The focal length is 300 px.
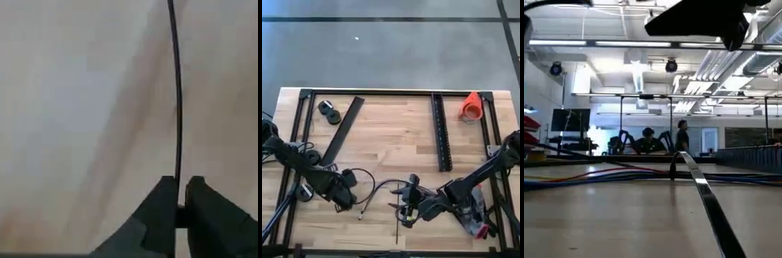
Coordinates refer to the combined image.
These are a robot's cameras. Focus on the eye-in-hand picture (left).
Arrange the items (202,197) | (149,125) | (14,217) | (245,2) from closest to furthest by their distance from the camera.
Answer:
(202,197) → (245,2) → (149,125) → (14,217)

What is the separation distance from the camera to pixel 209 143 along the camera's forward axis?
6.19 inches

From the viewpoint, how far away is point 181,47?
0.15 meters

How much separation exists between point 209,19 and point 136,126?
6.5 cm

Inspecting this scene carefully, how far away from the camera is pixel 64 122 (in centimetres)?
17.3

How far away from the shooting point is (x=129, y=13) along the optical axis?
0.15 metres

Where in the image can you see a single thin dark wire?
(177, 78)

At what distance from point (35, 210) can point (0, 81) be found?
0.08m

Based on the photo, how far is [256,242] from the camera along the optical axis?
0.192 ft

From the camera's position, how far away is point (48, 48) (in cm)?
16.4

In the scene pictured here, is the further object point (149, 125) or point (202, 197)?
point (149, 125)

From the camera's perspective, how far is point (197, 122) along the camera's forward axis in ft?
0.51

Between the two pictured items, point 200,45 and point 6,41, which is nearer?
point 200,45

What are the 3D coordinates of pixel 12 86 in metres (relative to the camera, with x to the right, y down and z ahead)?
(-0.065, -0.024, 0.174)

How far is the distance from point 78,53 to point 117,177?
71mm

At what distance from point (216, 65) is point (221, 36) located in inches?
0.52

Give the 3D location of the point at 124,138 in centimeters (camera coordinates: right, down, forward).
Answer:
(-0.2, 0.5, 16.7)

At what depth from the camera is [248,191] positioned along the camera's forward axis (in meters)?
0.16
